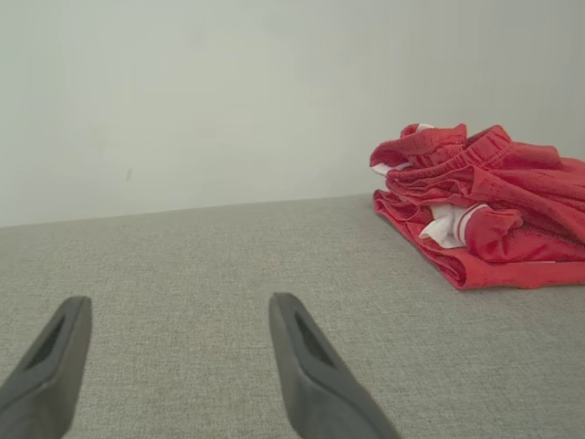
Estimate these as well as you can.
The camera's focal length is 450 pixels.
Depth estimate for the surface at (581,311), please. Use cm.

30.8 centimetres

What's the 3D distance the surface at (552,215) to the surface at (581,311)? Use cm.

6.9 centimetres

What is the distance between the surface at (571,391) and the surface at (544,109), measured point to point? Use cm.

54.0 centimetres

I want to know how far the surface at (552,215) is from the camera. Use cm.

34.5 centimetres

Where along the depth axis is the surface at (571,391), counting from the camera? Use cm.

24.6 centimetres

whats closer to the camera the surface at (445,304) or the surface at (284,35)

the surface at (445,304)

In three-dimensional space, how far apart are the surface at (445,304) and the surface at (62,137)? Use cm.

53.3 centimetres

Find the depth of the surface at (544,109). Use cm.

70.0 centimetres

